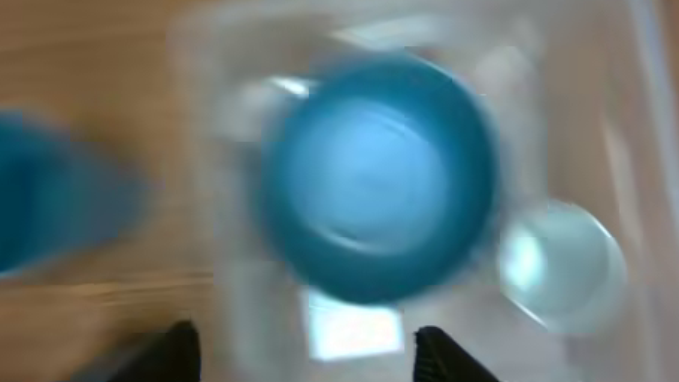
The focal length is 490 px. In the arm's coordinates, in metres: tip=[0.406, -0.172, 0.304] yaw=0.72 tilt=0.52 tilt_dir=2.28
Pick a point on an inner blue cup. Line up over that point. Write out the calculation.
Inner blue cup: pixel (376, 191)
Where the gripper would land: (305, 241)
Error right in the picture ≈ 0.055 m
Error up in the picture ≈ 0.037 m
Picture right, in the arm's axes = (cos(yaw), sin(yaw)) = (cos(0.72), sin(0.72)) = (0.752, 0.659)
Picture up, in the arm's axes = (-sin(yaw), cos(yaw)) = (-0.659, 0.752)
Move = error right × picture right + error up × picture up = 0.055 × (0.752, 0.659) + 0.037 × (-0.659, 0.752) = (0.017, 0.064) m
Target = tip + move = (0.406, -0.172) + (0.017, 0.064) = (0.423, -0.108) m
Length of the move = √(0.017² + 0.064²) = 0.066 m
Lined up before moving (within 0.02 m)? 0.066 ≥ 0.02, so no
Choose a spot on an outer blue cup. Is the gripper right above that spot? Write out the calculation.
Outer blue cup: pixel (15, 199)
Where the gripper would land: (305, 241)
Error right in the picture ≈ -0.209 m
Error up in the picture ≈ 0.029 m
Picture right, in the arm's axes = (cos(yaw), sin(yaw)) = (cos(0.72), sin(0.72)) = (0.752, 0.659)
Picture up, in the arm's axes = (-sin(yaw), cos(yaw)) = (-0.659, 0.752)
Move = error right × picture right + error up × picture up = -0.209 × (0.752, 0.659) + 0.029 × (-0.659, 0.752) = (-0.176, -0.116) m
Target = tip + move = (0.406, -0.172) + (-0.176, -0.116) = (0.230, -0.288) m
Length of the move = √((-0.176)² + (-0.116)²) = 0.211 m
Lined up (within 0.02 m)? 0.211 ≥ 0.02, so no
